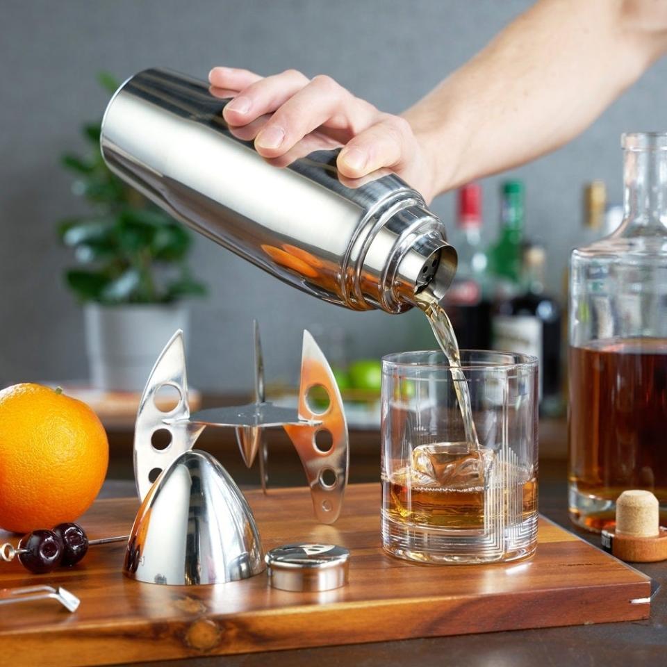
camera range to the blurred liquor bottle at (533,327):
62.8 in.
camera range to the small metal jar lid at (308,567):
34.8 in.
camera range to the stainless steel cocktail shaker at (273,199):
37.5 in.
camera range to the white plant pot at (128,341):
66.5 in.
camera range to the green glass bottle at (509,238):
69.1 in.
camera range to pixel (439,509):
36.3 in.
